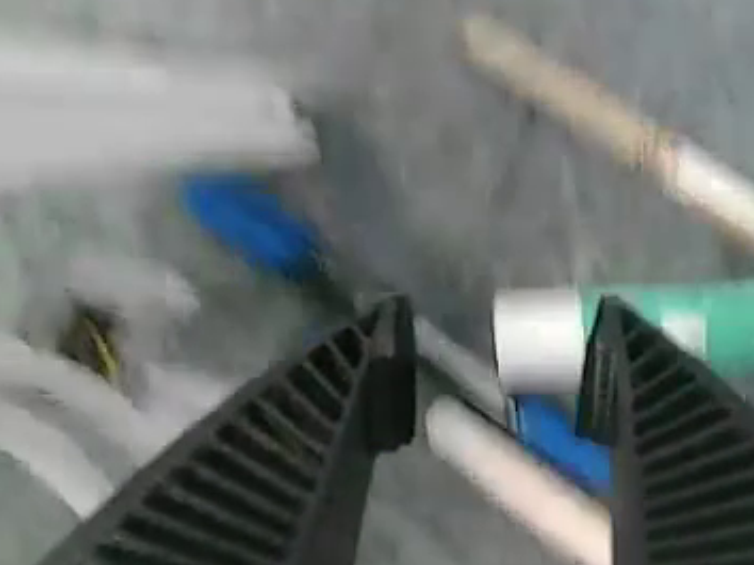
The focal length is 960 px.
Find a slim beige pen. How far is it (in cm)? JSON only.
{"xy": [665, 163], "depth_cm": 26.6}
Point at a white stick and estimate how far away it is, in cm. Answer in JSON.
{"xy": [516, 487], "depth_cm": 23.5}
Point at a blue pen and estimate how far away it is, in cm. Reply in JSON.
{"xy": [250, 222], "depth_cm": 27.0}
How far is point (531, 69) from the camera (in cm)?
28.3
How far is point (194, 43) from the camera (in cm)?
30.8
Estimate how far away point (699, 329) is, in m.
0.230
